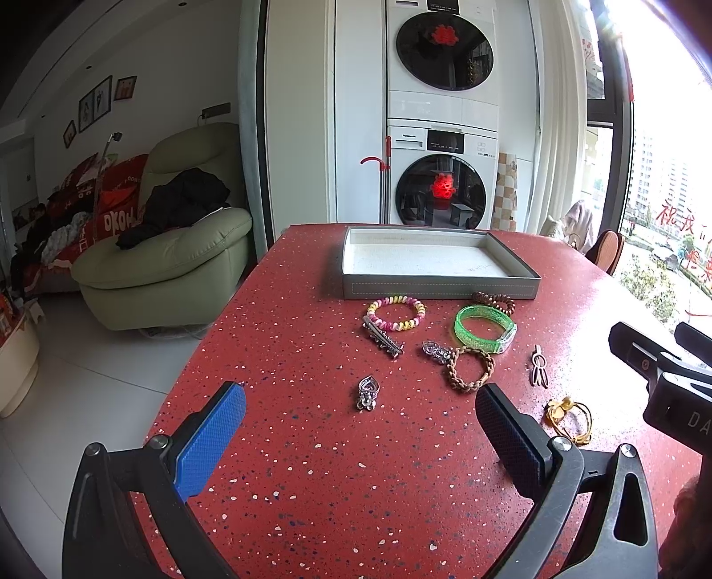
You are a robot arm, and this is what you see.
distance camera the grey tray at (440, 288)
I need it in cm. Reply in plain English. -> The distance from the camera to the grey tray at (440, 288) is 35.0 cm.
quick q: the green armchair at (169, 254) under 130 cm from the cam? Write 1 for yes and 0 for no. -> 1
Of the silver clip at (382, 340) and the red speckled table at (289, 311), which lies nearer to the camera? Reply in plain English. -> Of the two, the silver clip at (382, 340) and the red speckled table at (289, 311), the one nearest the camera is the silver clip.
